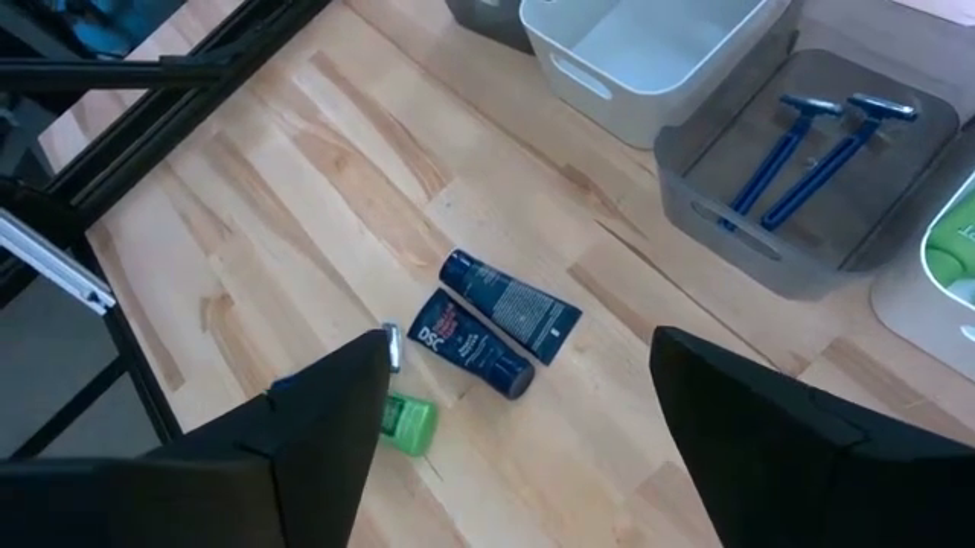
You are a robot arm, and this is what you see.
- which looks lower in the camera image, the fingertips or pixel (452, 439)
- Pixel (452, 439) is lower in the camera image.
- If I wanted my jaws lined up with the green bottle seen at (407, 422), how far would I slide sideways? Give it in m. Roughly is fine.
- 0.06 m to the left, approximately.
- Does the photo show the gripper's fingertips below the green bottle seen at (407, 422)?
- No.
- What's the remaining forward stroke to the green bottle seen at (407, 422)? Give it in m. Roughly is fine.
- The green bottle seen at (407, 422) is 0.18 m ahead.
